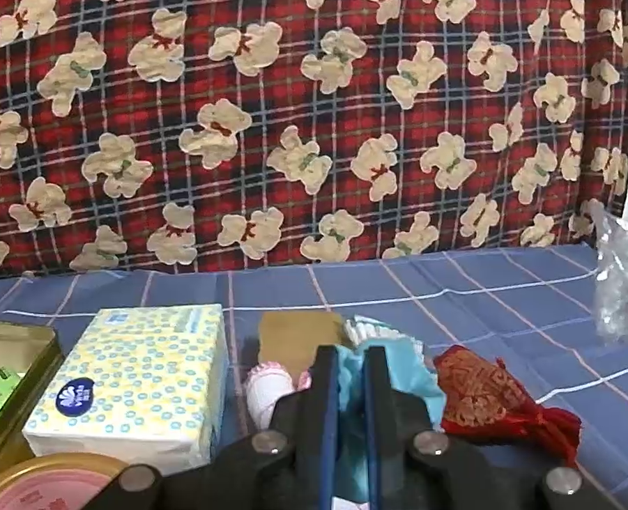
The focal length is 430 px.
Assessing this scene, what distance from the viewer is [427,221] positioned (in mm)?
526

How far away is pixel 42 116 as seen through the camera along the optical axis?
35.7 centimetres

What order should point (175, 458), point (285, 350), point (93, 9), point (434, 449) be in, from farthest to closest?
point (93, 9), point (285, 350), point (175, 458), point (434, 449)

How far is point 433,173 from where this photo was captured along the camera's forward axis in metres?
0.50

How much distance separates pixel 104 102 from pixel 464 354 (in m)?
0.40

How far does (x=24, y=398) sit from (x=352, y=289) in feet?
1.07

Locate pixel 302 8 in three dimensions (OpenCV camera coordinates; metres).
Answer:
(-0.016, -0.258, 0.394)

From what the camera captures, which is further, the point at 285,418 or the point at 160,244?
the point at 160,244

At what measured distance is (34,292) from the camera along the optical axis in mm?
394

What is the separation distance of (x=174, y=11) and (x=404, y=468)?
1.408 feet

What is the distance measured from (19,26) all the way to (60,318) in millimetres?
300

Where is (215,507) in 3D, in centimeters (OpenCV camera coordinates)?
(-1.7, 4.1, 6.0)

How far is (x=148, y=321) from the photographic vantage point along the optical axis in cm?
25.3

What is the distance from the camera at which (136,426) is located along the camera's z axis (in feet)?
0.54

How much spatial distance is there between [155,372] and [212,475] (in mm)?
150

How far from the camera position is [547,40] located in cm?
47.4

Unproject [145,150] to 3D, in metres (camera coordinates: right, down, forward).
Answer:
(-0.176, -0.106, 0.407)

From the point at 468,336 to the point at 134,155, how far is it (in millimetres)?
367

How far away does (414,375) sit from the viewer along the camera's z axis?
0.13m

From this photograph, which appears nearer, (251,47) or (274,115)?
(251,47)

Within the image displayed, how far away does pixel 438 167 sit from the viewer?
0.50 meters

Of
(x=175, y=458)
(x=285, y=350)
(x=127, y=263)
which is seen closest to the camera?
(x=175, y=458)

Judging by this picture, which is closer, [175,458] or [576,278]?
[175,458]
